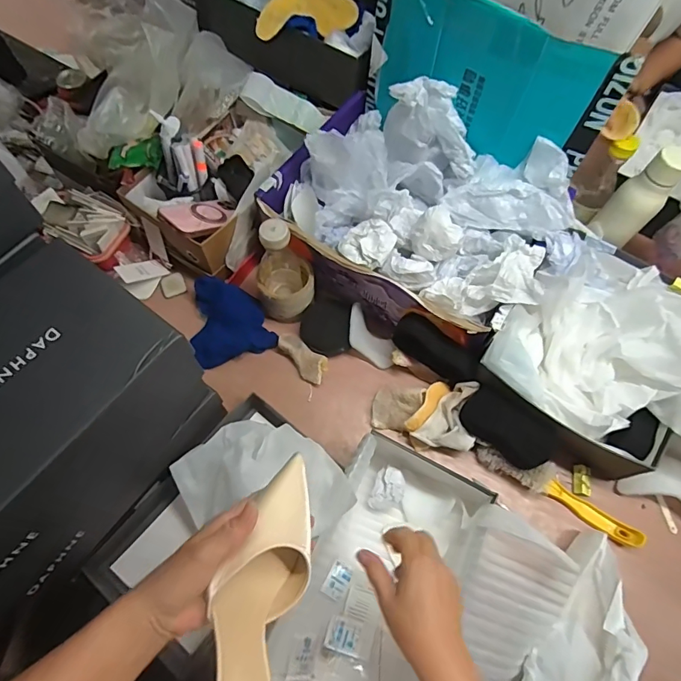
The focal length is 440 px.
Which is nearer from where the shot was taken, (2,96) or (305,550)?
(305,550)

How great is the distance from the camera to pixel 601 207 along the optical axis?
2.416ft

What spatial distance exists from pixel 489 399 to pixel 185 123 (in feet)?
2.237

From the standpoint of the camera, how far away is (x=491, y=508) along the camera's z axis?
1.722 ft

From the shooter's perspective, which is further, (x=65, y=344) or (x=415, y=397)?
(x=415, y=397)

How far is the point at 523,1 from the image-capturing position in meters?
0.530

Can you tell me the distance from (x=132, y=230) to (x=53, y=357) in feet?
1.458

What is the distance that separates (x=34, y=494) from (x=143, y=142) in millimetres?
599

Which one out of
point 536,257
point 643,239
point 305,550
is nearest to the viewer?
point 305,550

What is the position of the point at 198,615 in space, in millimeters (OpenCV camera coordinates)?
(-115, 224, 358)

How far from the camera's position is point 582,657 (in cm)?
49.7

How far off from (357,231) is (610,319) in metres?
0.375

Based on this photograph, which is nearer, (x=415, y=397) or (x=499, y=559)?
(x=499, y=559)

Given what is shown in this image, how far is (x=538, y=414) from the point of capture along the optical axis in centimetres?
62.2

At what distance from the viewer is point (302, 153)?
70.8cm

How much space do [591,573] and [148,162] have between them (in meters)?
0.879

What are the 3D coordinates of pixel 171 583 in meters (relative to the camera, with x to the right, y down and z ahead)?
(-0.131, 0.188, 0.341)

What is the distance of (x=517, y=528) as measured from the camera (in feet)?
1.646

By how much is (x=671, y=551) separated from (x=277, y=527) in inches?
22.48

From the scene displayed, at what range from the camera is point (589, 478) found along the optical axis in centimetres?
64.4

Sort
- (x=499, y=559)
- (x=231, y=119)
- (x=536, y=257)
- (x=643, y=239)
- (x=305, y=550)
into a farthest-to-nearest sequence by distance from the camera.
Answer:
(x=231, y=119) → (x=643, y=239) → (x=536, y=257) → (x=499, y=559) → (x=305, y=550)

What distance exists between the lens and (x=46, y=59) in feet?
3.110

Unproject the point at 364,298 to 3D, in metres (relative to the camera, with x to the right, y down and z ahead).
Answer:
(0.038, -0.066, 0.700)
